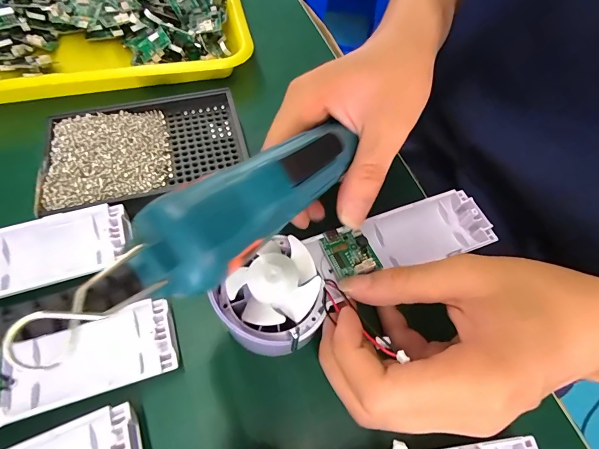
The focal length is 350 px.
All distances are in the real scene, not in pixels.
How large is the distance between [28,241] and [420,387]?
0.22 m

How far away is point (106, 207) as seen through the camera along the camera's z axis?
0.22 metres

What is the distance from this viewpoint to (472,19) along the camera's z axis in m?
0.25

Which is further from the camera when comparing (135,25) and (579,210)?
(135,25)

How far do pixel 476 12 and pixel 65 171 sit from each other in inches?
11.98

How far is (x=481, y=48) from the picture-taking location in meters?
0.25

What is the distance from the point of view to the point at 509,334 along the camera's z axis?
13.8 cm

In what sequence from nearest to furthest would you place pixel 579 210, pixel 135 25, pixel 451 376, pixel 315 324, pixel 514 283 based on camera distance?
pixel 451 376
pixel 514 283
pixel 315 324
pixel 579 210
pixel 135 25

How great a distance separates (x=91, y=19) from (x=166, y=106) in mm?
129

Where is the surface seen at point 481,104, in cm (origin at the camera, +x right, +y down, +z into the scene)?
(13.8, -9.1, 26.2)

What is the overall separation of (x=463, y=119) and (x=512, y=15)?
0.07 meters

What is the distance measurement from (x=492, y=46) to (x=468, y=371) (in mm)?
223

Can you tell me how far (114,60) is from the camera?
320mm

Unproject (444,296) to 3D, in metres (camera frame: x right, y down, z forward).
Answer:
(0.070, 0.035, 0.169)

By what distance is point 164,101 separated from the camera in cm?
26.8

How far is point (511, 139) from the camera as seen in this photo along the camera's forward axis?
0.837ft

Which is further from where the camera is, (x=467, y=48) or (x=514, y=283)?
(x=467, y=48)

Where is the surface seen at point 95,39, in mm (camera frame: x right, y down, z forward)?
(-188, -170, 319)

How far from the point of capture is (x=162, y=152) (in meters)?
0.25

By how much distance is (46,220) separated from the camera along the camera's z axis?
0.21 meters

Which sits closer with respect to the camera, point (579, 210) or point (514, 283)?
point (514, 283)

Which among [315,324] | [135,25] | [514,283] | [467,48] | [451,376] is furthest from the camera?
[135,25]
